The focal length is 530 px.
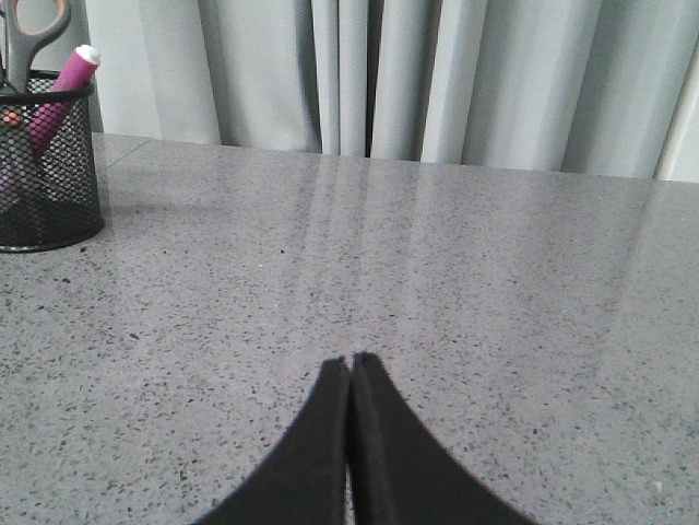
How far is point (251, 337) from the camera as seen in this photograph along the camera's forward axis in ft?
0.90

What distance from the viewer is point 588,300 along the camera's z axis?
33.6 cm

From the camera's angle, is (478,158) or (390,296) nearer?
(390,296)

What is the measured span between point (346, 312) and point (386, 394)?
0.21 m

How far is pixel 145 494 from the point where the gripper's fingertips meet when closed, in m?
0.11

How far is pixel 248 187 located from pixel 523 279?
253 millimetres

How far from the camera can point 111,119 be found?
596 millimetres

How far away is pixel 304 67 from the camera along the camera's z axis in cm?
59.6

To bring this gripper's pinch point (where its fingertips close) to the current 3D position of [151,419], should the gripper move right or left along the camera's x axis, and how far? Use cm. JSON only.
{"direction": "left", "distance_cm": 8.3}

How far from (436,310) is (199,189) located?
0.837 ft

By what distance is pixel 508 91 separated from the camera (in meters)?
0.59

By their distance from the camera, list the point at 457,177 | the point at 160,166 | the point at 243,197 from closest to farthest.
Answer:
1. the point at 243,197
2. the point at 160,166
3. the point at 457,177

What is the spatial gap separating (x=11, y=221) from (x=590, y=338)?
0.35 meters

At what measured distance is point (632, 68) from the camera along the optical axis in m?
0.57

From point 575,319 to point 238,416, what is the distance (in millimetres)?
200

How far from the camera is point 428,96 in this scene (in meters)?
0.61

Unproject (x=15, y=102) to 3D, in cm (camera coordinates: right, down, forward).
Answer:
(-18.8, -8.3, 30.0)

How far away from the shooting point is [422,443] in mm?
78

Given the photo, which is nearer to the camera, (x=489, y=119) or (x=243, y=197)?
(x=243, y=197)

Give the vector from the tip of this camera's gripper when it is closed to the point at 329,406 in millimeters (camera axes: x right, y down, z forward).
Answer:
(-5, -6, -28)

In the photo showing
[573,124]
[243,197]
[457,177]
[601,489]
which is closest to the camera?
[601,489]

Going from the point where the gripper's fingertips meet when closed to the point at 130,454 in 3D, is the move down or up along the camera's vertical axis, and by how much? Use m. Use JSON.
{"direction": "down", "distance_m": 0.044}

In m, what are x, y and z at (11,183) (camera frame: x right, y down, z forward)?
(-0.205, -0.041, 0.323)

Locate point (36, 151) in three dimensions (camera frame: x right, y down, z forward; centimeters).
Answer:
(-18.9, -5.9, 32.2)

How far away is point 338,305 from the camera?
307mm

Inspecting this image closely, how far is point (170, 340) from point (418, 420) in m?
0.21
